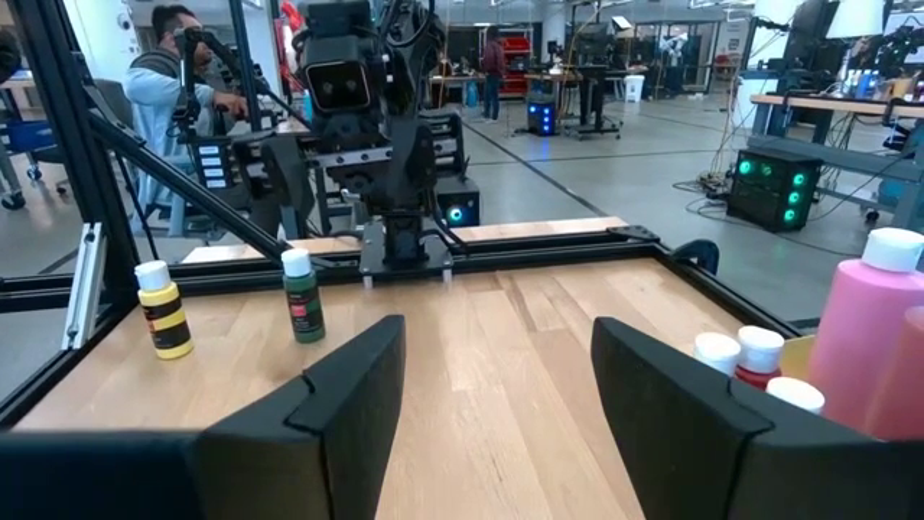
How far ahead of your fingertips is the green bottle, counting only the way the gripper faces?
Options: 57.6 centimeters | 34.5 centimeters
34.5 centimeters
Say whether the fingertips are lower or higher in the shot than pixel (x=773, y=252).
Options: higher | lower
lower
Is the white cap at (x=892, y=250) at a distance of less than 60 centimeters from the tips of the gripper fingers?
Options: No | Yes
Yes
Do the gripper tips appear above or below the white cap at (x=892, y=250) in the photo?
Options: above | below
below
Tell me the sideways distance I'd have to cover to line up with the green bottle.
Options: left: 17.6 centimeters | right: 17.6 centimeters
left: 17.6 centimeters
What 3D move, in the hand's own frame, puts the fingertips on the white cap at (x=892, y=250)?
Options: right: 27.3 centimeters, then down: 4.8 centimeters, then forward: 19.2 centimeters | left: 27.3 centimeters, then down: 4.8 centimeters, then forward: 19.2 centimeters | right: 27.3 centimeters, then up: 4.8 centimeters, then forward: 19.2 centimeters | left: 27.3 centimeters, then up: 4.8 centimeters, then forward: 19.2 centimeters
right: 27.3 centimeters, then down: 4.8 centimeters, then forward: 19.2 centimeters
